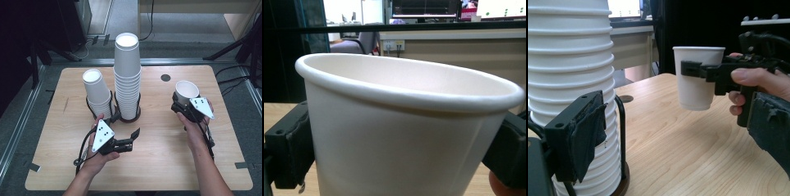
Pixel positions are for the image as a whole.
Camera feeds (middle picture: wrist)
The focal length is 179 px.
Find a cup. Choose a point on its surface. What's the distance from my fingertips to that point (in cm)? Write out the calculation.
Where the fingertips would meet: at (393, 108), depth ≈ 11.2 cm
Cup: at (403, 134), depth ≈ 4.7 cm
Ahead = object depth - fingertip depth = 4.7 - 11.2 = -6.5 cm
Right of the fingertips ≈ -0.3 cm
Down from the fingertips ≈ 0.3 cm
Total distance = √(ahead² + right² + down²) = √((-6.5)² + (-0.3)² + 0.3²) = 6.5 cm
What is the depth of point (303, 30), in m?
1.099
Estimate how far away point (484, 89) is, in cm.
8.0
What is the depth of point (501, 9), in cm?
154.4
